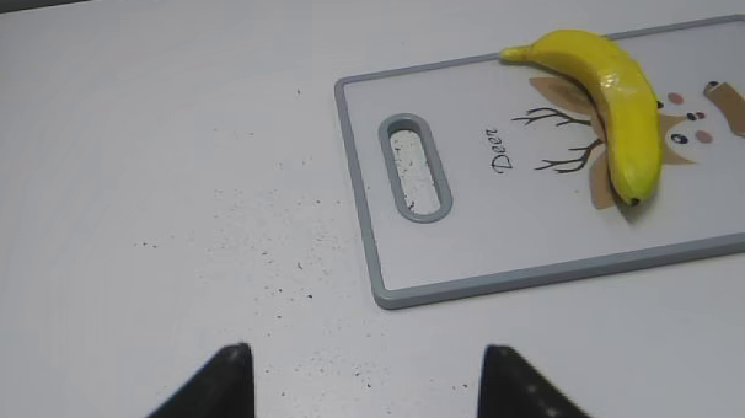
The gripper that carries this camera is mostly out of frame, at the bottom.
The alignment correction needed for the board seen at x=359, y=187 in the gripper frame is 1 millimetre right and 54 millimetres down.
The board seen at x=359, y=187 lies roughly 326 millimetres from the fingertips.
